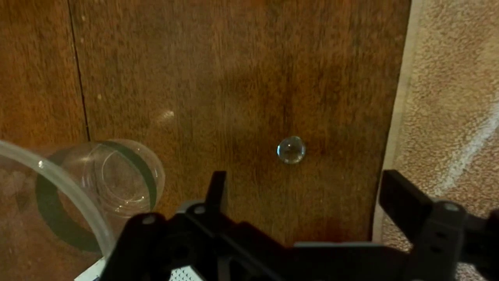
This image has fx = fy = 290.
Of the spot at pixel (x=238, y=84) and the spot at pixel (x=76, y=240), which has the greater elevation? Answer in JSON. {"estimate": "spot at pixel (x=76, y=240)"}
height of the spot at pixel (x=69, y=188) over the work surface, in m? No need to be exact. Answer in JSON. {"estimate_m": 0.11}
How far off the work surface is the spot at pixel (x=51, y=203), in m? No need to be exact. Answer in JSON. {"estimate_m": 0.04}
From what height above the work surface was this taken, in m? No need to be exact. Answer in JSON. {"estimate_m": 0.19}
